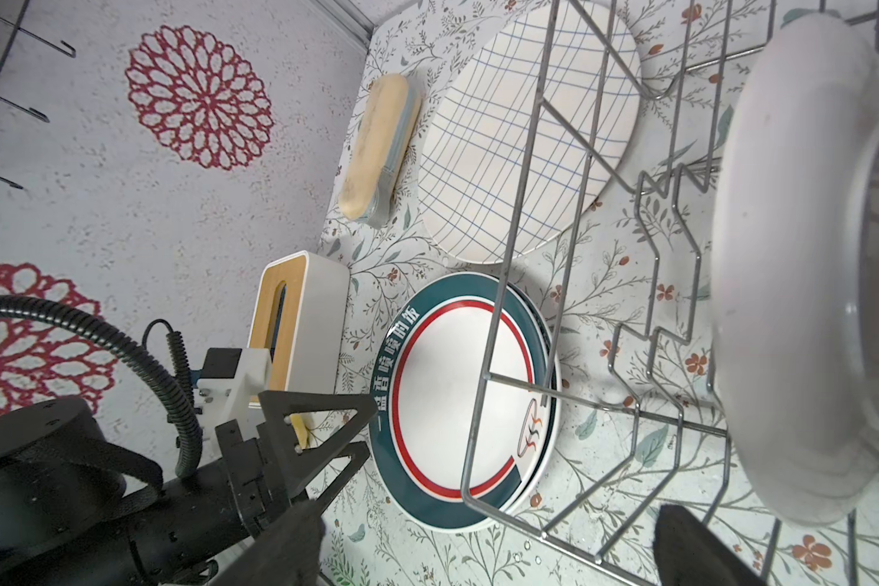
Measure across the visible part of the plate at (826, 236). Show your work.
Physical size ≈ 16.3 cm
Edge pixels: (828, 16), (828, 523)
Size in pixels = 523 - 16 = 507 px
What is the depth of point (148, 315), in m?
0.510
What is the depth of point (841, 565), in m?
0.196
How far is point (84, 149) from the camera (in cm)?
45.4
